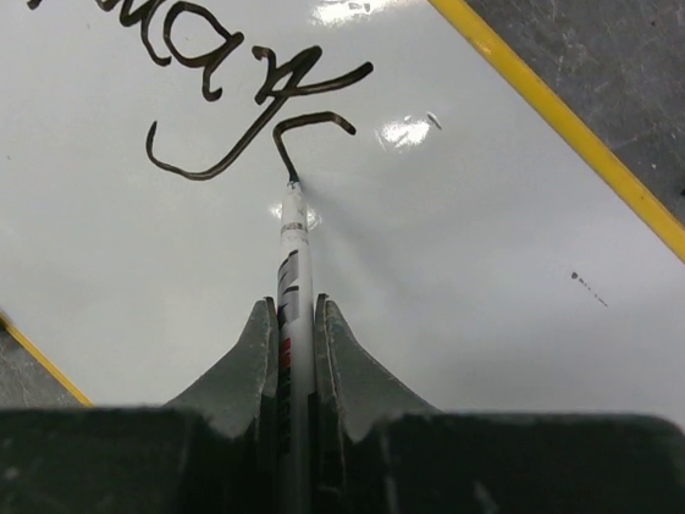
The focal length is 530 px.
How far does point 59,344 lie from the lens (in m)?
0.276

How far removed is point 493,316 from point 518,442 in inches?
5.77

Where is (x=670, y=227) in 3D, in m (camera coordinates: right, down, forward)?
(0.088, -0.008, 0.147)

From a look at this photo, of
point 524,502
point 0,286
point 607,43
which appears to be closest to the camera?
point 524,502

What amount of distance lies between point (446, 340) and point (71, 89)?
0.559 feet

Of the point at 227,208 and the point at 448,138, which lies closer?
the point at 448,138

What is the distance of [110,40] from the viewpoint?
18.2 cm

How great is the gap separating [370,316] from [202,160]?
0.084m

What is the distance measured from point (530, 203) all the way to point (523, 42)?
25.2 cm

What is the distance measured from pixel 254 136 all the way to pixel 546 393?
0.430 feet

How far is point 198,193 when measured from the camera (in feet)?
0.649

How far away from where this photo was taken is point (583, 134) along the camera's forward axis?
145 mm

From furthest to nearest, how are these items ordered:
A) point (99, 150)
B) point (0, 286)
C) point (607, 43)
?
1. point (607, 43)
2. point (0, 286)
3. point (99, 150)

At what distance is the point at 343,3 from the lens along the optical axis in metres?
0.150

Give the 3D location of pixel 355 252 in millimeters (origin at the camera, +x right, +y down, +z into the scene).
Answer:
(4, -2, 183)

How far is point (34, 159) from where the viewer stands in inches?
8.74

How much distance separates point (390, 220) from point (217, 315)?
0.091 meters

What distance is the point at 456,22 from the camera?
0.142 m

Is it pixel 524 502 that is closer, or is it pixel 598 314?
pixel 524 502

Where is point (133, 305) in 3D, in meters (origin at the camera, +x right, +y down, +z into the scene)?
(-0.097, 0.023, 0.240)

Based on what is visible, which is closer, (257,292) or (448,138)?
(448,138)

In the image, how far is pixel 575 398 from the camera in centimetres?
17.8

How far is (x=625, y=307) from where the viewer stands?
0.525 feet
